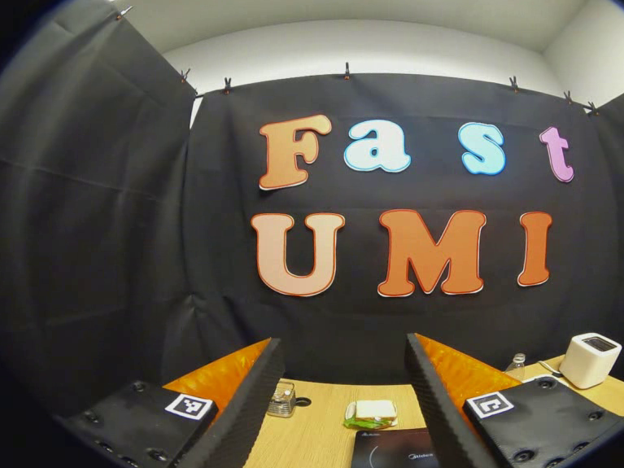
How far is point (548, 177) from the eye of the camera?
679 mm

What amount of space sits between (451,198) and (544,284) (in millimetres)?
560

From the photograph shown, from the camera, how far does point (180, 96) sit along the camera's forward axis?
839 millimetres

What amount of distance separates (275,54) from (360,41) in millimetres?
536

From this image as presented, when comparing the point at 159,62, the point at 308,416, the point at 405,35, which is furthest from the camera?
the point at 405,35

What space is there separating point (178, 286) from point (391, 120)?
1.053 m

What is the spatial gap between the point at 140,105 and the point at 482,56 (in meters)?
1.915

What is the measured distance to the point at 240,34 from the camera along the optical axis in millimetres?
1362

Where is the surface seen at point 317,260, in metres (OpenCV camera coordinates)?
(0.018, 0.102, 0.858)

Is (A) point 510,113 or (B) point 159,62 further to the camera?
(A) point 510,113

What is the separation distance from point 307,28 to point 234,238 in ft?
5.452

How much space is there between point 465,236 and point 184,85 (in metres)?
1.307

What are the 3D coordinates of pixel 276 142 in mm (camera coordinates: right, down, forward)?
(-145, -400, 943)

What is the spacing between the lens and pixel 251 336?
907mm

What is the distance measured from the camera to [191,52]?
137.3 centimetres

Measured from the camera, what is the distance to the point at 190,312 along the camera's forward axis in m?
0.872

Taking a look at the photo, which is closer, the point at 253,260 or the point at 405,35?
the point at 253,260

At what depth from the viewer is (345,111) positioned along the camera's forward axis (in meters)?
0.902

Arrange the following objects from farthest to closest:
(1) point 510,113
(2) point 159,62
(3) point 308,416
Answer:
(1) point 510,113 → (2) point 159,62 → (3) point 308,416

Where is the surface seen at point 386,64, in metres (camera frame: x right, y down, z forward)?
(0.394, -1.079, 1.123)

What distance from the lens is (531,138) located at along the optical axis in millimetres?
701

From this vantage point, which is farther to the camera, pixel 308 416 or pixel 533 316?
pixel 533 316

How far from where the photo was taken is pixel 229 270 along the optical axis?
935 millimetres
